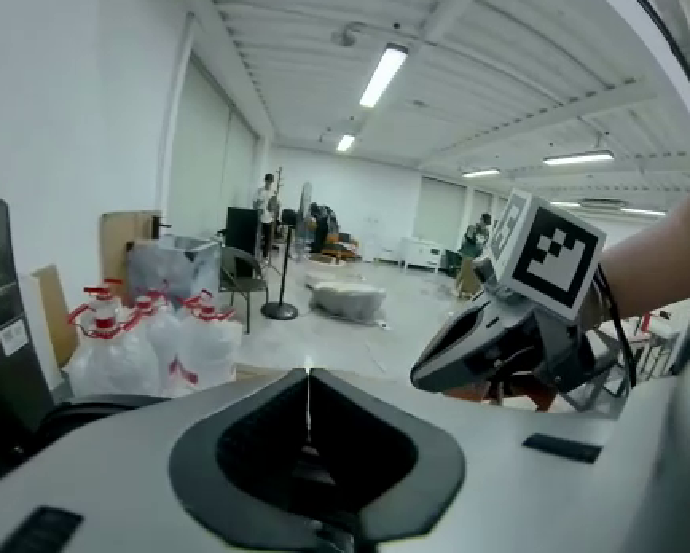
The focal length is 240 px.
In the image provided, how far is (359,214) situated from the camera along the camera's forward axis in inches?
200.55

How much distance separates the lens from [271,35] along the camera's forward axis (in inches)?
65.85

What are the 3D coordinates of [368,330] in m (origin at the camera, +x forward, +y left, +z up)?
(2.677, -0.269, -0.601)

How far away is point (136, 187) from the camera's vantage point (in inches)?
47.36

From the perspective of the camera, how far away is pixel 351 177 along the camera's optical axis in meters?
4.944

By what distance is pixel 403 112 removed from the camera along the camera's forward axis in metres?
3.252

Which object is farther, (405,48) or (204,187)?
(204,187)

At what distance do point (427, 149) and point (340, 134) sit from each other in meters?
1.890

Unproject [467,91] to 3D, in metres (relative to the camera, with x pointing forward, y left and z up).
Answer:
(2.376, -1.608, 2.201)

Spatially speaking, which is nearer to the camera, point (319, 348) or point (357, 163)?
point (319, 348)

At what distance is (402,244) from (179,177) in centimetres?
447.2

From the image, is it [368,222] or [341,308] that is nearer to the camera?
[341,308]

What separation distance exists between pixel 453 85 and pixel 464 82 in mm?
155

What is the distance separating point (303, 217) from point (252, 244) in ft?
3.003

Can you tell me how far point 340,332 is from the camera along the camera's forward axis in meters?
2.516

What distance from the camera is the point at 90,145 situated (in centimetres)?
71.3

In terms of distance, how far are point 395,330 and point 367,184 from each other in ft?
11.268

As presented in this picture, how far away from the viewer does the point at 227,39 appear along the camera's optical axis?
1.600 m

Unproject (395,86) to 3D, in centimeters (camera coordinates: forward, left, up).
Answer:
(254.9, -74.2, 238.5)

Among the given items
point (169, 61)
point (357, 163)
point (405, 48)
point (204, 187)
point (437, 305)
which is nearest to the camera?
point (169, 61)

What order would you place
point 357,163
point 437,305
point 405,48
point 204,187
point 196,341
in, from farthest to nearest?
point 357,163, point 437,305, point 204,187, point 405,48, point 196,341

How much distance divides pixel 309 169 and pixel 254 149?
4.338 feet

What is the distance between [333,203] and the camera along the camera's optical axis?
4999mm
